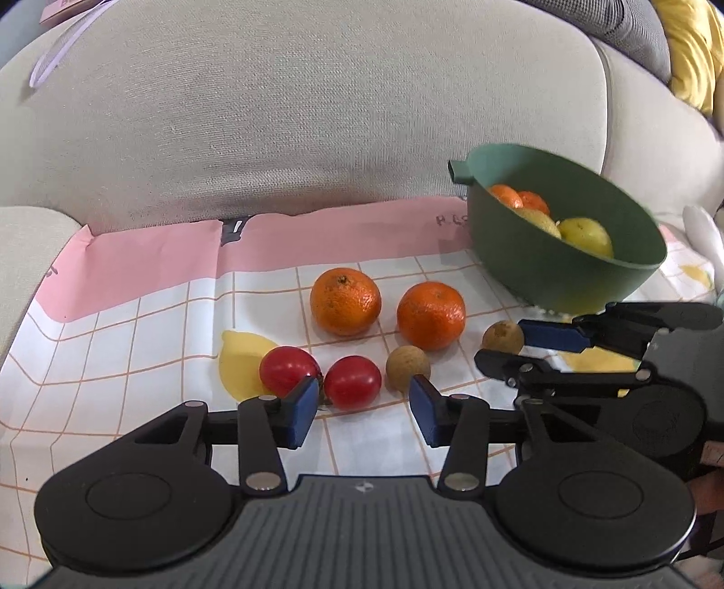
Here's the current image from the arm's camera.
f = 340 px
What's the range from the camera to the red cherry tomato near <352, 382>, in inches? approx. 7.0 inches
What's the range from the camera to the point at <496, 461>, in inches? approx. 6.7 inches
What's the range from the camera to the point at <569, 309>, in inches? approx. 8.9 inches
